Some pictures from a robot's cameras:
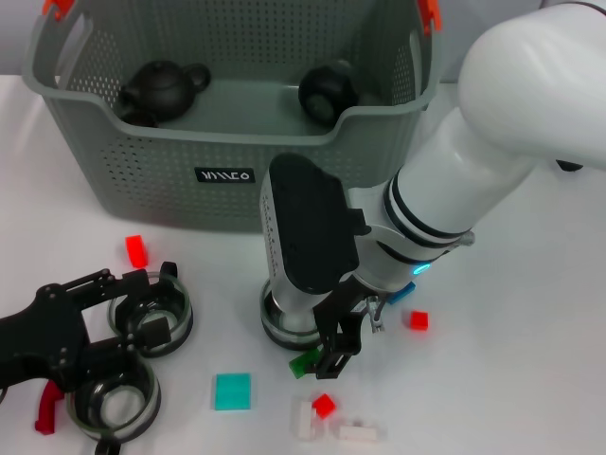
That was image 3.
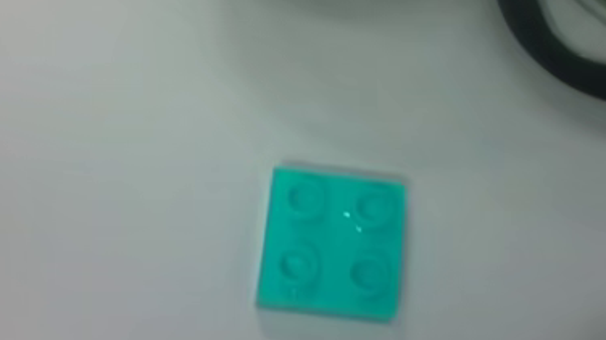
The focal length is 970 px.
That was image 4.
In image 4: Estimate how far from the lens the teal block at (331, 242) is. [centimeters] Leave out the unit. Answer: 22.4
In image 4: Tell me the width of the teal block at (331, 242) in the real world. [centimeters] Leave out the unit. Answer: 3.3
